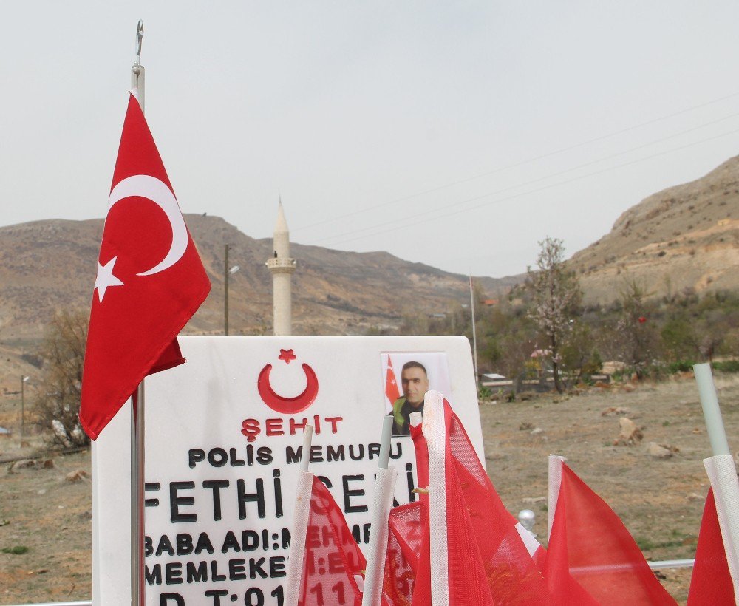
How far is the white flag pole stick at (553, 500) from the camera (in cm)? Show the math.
Edges: (553, 454), (549, 536)
Real span: about 25.2 cm
Span in pixels = sqrt((553 - 549)^2 + (536 - 454)^2) = 82 px
Focal length: about 770 px
Distance = focal length * real span / span in pixels = 770 * 25.2 / 82 = 236.6 cm
